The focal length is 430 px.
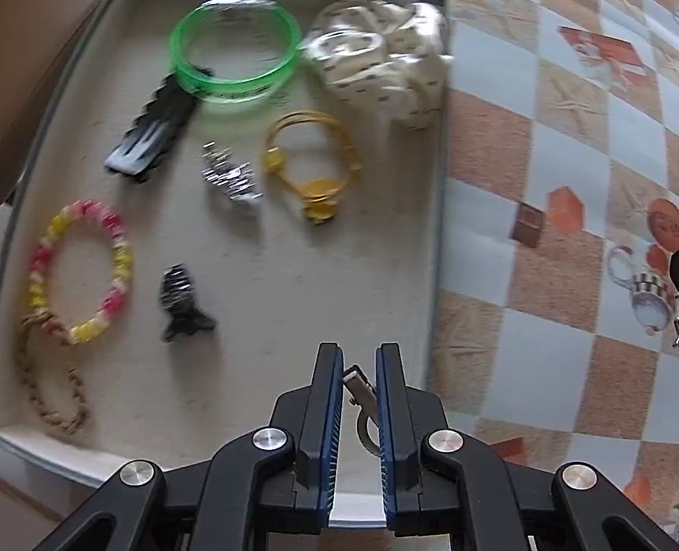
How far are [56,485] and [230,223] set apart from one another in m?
0.18

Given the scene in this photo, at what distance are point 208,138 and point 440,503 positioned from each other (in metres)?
0.21

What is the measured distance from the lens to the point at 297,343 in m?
0.21

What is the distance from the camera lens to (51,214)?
19.5 centimetres

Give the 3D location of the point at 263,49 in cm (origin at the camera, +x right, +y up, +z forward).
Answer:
(-4.7, 13.5, 23.1)

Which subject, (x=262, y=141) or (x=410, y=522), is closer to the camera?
(x=410, y=522)

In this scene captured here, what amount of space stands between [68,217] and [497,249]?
0.24 m

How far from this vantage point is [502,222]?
0.24 m

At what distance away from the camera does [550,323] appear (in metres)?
0.23

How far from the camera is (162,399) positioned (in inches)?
7.63

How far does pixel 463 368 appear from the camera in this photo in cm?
21.9

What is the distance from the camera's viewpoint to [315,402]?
0.299ft

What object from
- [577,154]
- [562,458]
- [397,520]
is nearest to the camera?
[397,520]

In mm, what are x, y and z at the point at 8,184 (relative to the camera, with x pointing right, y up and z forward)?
(-365, 91, 362)

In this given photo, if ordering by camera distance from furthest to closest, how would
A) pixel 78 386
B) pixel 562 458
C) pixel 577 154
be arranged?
pixel 577 154
pixel 562 458
pixel 78 386

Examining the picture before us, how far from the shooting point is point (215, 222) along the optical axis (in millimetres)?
211

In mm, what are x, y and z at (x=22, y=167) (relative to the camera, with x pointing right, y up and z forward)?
(-352, 111, 369)

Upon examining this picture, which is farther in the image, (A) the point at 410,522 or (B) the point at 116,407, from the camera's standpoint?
(B) the point at 116,407

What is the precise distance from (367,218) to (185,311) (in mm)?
103

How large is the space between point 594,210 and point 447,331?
5.26 inches

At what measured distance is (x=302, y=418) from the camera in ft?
0.28

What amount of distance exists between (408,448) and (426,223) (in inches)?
6.54

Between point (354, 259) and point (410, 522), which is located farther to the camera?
point (354, 259)
